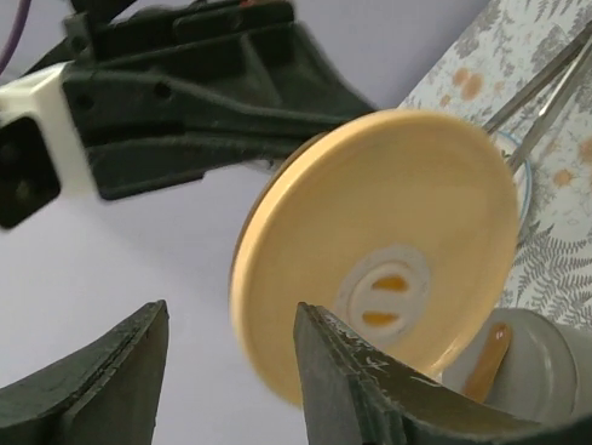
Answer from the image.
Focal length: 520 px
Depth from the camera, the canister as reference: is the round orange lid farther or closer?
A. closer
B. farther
A. closer
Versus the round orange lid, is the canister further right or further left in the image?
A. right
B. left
A. right
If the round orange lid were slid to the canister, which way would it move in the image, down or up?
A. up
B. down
B. down
